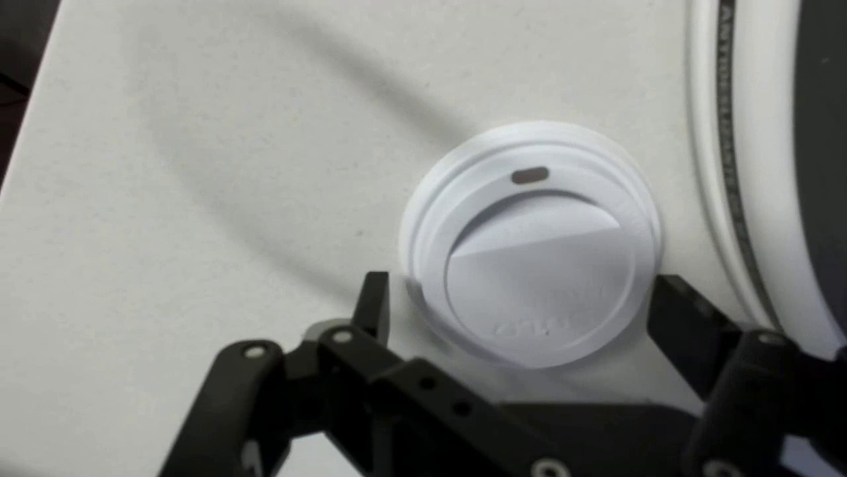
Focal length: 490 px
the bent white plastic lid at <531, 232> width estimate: 8.6 centimetres.
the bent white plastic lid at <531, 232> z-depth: 15.8 centimetres.
